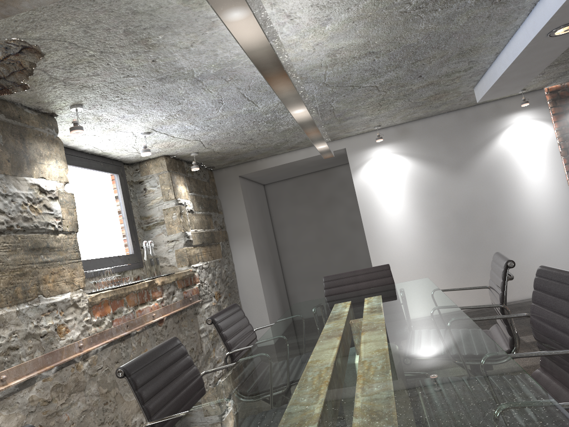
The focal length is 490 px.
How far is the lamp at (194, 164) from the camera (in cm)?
471.7
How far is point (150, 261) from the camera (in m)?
3.833
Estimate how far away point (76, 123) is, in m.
2.795
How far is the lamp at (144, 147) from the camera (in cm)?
369.0
